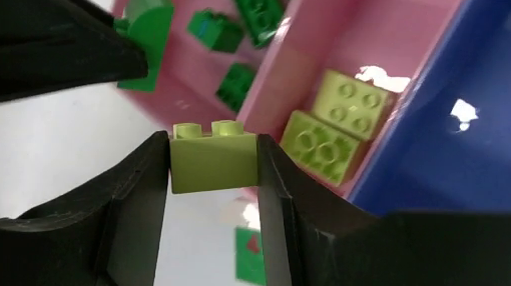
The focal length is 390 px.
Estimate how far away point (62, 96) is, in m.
0.471
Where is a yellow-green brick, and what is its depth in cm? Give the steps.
Position in the image: (212, 160)
Edges: (211, 126), (216, 190)
Apparent size = √((216 − 211)² + (190 − 126)²) = 64 px
True size ≈ 2.4 cm
Distance from the camera = focal length × true size ÷ apparent size = 390 × 2.4 ÷ 64 = 14.6 cm
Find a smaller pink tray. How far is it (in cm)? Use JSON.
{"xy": [400, 5], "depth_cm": 24.6}
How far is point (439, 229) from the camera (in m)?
0.033
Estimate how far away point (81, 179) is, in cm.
44.5
